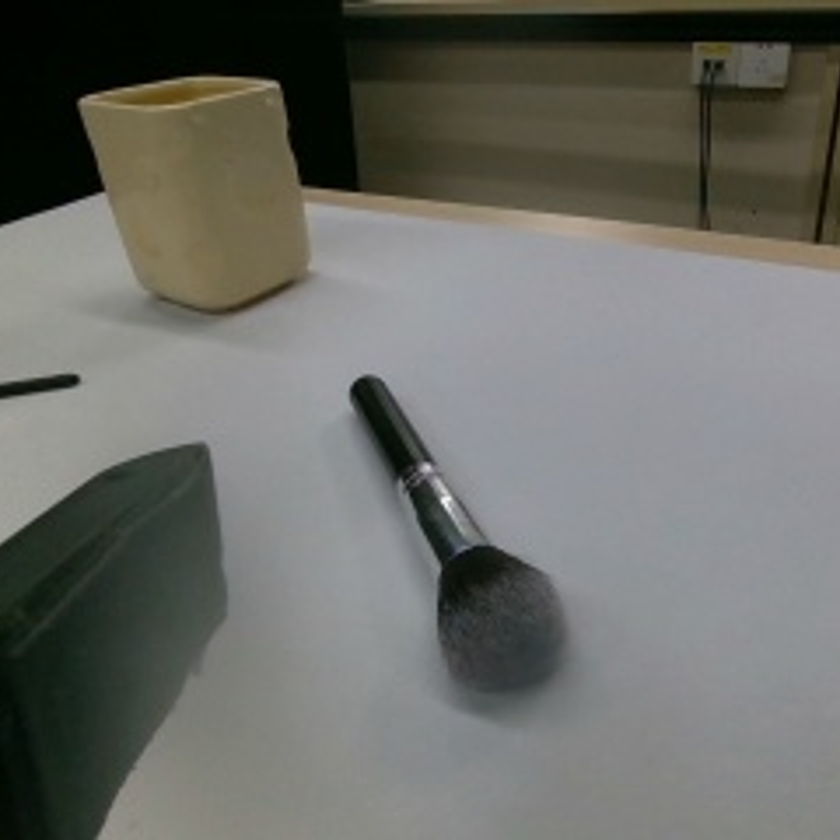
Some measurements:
Find the cup in the image. Is the black handle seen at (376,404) to the right or left of it?
Right
Looking at this image, is the cup too wide for a gripper whose fingers open to 200 mm?
No
Down or up in the picture: which way must the black handle go to end up at the cup?
Up
